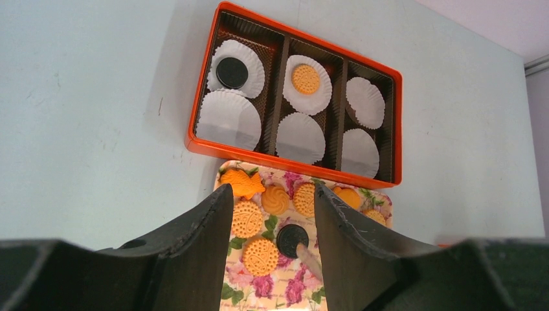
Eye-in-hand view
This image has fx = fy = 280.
Quick check: if the gripper pushes 0.2 m straight ahead, do the fingertips stop short of the orange box seen at (277,41)? Answer yes or no. -> Yes
State whether the fingertips appear to the right or left of the orange cookie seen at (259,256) in the image. -> right
On screen, must the orange cookie move down or up to reach the orange box seen at (277,41)? -> up
